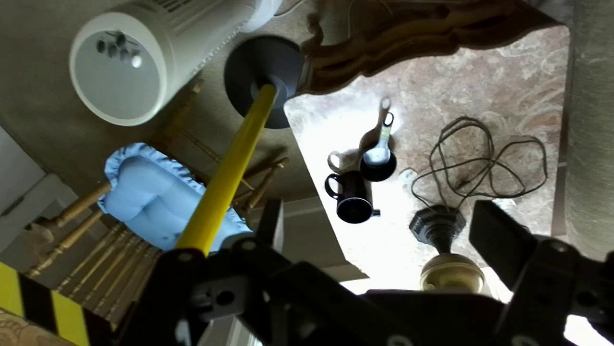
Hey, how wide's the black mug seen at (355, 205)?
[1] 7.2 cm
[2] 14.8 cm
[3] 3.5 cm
[1] 7.2 cm
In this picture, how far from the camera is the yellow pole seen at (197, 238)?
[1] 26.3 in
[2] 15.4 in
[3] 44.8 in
[1] 26.3 in
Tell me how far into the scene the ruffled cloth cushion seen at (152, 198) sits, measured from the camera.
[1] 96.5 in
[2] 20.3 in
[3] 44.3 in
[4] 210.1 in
[3] 44.3 in
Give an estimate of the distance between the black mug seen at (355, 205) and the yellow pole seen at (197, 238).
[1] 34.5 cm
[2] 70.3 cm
[1] 34.5 cm
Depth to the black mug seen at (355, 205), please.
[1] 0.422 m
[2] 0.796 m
[2] 0.796 m
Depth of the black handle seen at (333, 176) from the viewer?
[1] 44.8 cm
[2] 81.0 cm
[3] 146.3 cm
[2] 81.0 cm
